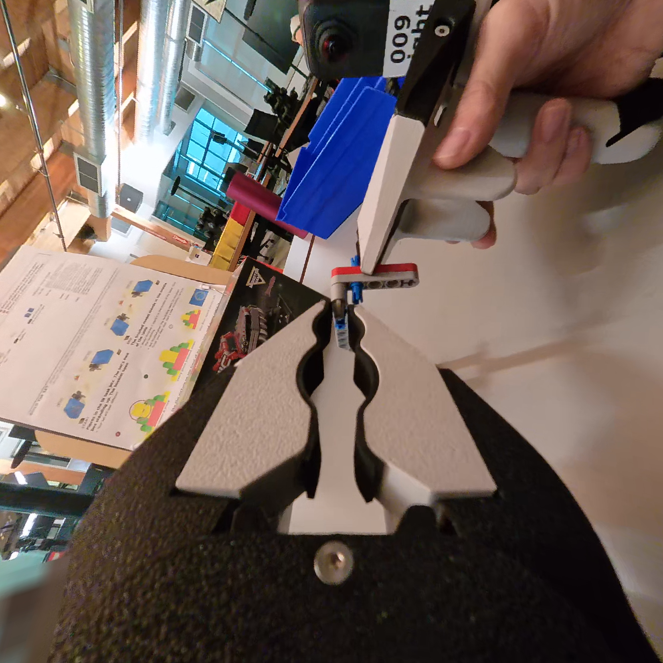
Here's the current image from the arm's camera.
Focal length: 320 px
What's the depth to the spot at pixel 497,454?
70 millimeters
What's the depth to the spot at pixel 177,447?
73 millimeters
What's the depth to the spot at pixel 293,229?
790 millimeters
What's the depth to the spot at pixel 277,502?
69 millimeters
